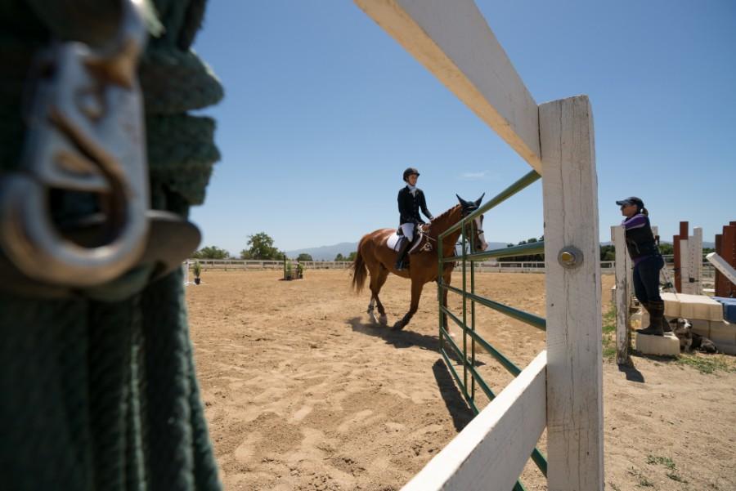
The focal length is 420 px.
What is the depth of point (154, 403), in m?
1.126
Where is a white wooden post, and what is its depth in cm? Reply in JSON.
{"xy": [621, 295], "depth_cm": 410.2}
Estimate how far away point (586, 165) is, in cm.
176.1
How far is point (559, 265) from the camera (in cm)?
178.5
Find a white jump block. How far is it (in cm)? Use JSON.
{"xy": [692, 306], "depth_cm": 459.6}
